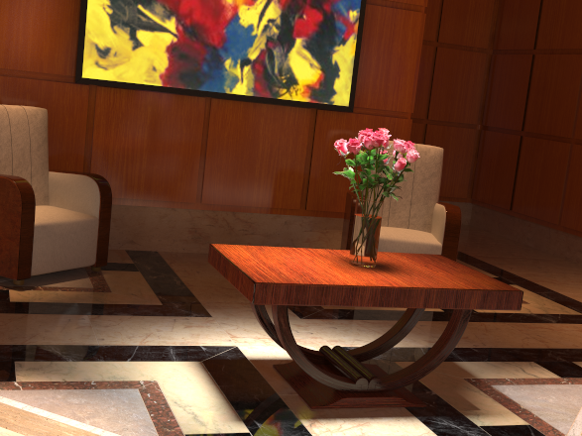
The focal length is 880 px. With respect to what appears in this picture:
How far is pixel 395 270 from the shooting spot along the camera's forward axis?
3774 millimetres

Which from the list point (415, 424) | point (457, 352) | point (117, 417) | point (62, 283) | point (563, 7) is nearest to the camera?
point (117, 417)

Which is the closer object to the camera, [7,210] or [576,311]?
[7,210]

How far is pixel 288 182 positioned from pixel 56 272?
190 centimetres

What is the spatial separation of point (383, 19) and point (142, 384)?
151 inches

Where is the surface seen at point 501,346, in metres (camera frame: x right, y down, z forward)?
(1.14, 0.70, 4.76)

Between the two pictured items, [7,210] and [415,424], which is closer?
[415,424]

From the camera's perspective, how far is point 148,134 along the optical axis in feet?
20.0

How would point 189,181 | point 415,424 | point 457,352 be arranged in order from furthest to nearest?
point 189,181 > point 457,352 > point 415,424

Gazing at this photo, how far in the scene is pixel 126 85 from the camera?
5.92 meters

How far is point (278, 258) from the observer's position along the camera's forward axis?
12.3ft

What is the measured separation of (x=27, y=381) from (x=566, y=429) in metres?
2.19

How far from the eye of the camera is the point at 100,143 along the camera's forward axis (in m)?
6.00

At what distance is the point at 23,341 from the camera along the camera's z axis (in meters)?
3.96

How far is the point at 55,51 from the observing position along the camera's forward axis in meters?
5.80

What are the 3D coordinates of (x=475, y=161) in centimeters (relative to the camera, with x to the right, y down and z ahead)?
(199, -62, 948)

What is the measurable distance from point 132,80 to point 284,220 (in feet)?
4.99

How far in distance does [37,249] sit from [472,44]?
5753 mm

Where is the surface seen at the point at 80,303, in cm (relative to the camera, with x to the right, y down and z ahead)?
(-112, 46, 469)

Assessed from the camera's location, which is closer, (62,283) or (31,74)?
(62,283)

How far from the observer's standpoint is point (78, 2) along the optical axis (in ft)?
19.0

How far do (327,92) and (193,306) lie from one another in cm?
221

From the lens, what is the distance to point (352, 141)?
141 inches
